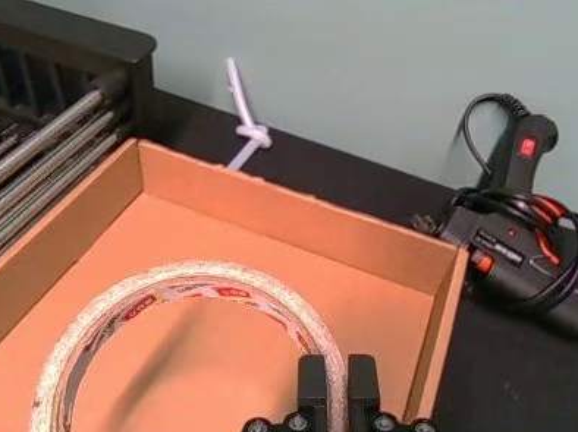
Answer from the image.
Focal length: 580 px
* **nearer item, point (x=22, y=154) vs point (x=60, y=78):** point (x=22, y=154)
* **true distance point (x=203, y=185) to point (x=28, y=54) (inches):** 5
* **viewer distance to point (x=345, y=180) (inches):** 15
